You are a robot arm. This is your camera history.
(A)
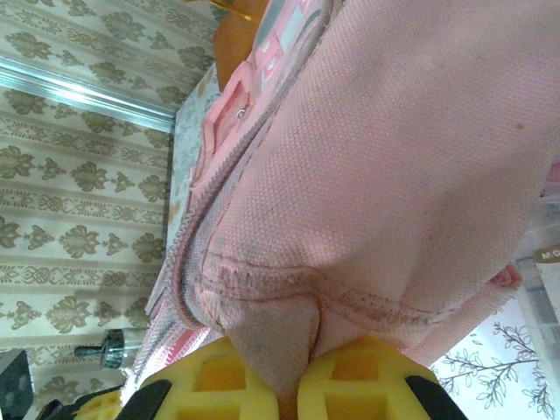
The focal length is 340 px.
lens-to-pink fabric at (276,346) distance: 0.064 meters
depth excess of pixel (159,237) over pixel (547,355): 0.605 meters
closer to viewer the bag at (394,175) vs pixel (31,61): The bag at (394,175)
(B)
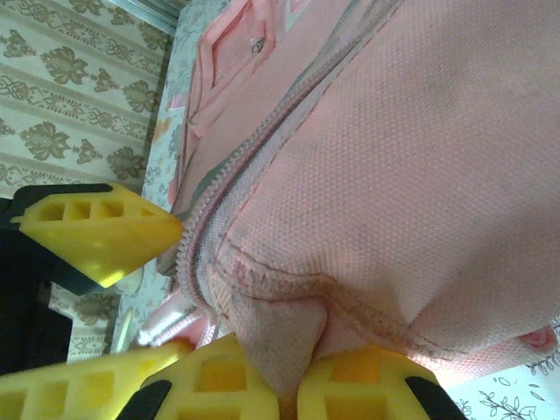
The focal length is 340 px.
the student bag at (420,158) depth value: 0.066 meters
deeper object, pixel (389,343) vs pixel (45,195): Pixel (45,195)
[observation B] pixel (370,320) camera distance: 0.073 meters
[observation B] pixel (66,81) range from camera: 0.604 meters
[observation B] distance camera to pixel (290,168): 0.066 meters
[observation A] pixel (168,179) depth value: 0.828 meters
